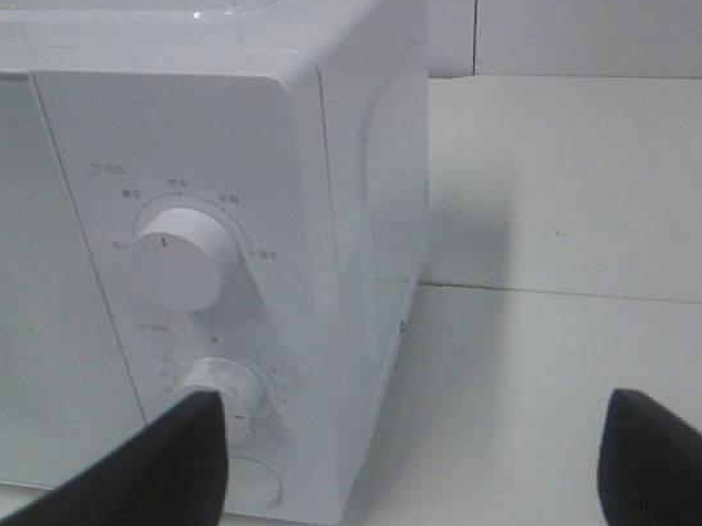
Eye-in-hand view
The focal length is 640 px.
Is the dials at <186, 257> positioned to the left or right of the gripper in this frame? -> left
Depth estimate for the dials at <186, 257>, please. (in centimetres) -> 23.6
